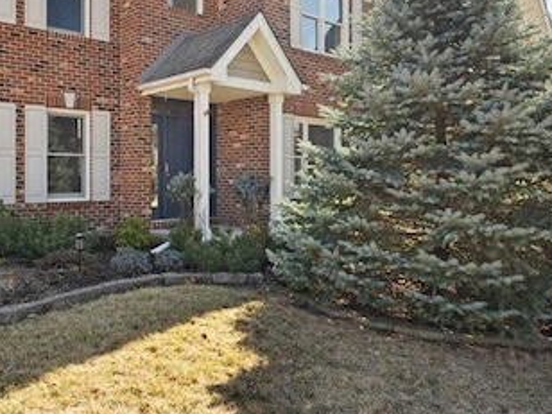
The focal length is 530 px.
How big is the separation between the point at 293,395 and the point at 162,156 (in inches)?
299

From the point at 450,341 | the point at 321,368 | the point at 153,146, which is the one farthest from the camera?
the point at 153,146

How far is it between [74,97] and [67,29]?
4.48 ft

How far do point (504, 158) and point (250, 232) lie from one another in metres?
3.58

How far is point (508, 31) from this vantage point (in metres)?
6.10

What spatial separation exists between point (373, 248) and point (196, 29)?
23.9ft

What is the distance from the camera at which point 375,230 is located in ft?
19.9

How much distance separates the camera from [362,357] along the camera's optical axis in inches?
201

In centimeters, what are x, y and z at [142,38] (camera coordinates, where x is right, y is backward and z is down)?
(-263, -986, -333)

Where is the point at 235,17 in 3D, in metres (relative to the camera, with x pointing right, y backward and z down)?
(-0.89, -11.22, -4.16)

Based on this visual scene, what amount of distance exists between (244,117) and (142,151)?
2418mm

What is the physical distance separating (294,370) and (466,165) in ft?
8.76

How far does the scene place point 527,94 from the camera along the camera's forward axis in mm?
6154

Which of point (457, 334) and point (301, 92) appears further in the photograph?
point (301, 92)

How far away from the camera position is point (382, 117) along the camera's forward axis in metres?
6.33

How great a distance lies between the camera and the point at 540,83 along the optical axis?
21.0 ft

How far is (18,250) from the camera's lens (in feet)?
24.6

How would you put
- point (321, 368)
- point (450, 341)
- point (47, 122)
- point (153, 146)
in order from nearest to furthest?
point (321, 368)
point (450, 341)
point (47, 122)
point (153, 146)

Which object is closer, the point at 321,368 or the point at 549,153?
the point at 321,368

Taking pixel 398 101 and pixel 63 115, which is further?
pixel 63 115

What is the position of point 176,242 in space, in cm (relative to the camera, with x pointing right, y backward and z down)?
(-155, -808, 54)

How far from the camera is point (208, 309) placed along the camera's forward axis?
585cm

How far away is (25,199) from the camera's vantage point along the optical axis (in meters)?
8.68
